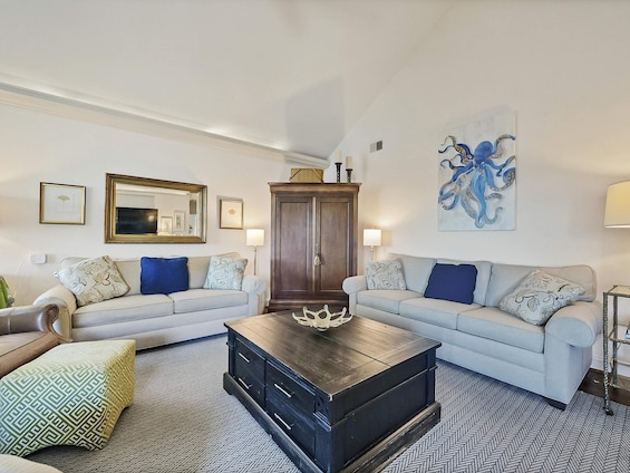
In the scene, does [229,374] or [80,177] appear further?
[80,177]

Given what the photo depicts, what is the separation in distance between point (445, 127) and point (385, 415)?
3341 millimetres

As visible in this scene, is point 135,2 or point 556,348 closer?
point 556,348

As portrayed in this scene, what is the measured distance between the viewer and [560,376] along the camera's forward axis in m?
1.80

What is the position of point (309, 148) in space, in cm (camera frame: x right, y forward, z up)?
(-8, 500, 154)

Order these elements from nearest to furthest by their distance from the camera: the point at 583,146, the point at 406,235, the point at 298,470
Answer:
the point at 298,470, the point at 583,146, the point at 406,235

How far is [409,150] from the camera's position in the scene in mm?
3963

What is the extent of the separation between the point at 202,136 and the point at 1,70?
6.12 ft

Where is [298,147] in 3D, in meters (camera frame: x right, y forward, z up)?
(-0.27, 4.91, 1.53)

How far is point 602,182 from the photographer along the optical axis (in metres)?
2.34

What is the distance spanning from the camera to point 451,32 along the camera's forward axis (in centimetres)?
343

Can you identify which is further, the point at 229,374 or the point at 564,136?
the point at 564,136

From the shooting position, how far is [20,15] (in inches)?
98.3

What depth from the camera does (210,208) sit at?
425 centimetres

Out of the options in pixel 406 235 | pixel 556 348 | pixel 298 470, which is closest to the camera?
pixel 298 470

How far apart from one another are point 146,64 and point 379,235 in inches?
135

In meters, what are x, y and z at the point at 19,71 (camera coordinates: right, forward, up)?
(-2.84, 2.88, 1.59)

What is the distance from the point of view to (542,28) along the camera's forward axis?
2.64 m

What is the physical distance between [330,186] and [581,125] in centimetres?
277

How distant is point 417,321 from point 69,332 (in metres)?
3.05

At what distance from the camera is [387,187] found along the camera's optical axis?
4293mm

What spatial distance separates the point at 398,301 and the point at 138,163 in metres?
3.56

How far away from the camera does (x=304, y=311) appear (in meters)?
2.21
